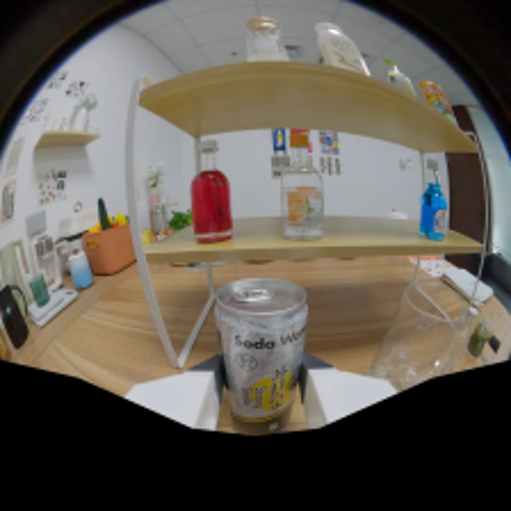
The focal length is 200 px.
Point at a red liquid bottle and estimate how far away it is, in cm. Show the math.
Pixel: (211, 195)
Opposite edges: (192, 191), (229, 191)
Size in the image = 229 - 192 = 37 px
True size ~ 3.4 cm
Distance = focal length * true size / size in the image = 200 * 3.4 / 37 = 18.4 cm
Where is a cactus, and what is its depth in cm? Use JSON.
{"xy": [103, 213], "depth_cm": 46.9}
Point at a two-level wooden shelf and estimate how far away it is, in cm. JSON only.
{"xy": [309, 240], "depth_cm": 17.1}
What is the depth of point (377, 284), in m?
0.40
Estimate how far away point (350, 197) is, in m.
1.83
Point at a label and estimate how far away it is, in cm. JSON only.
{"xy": [302, 204], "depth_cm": 16.1}
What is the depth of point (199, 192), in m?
0.17
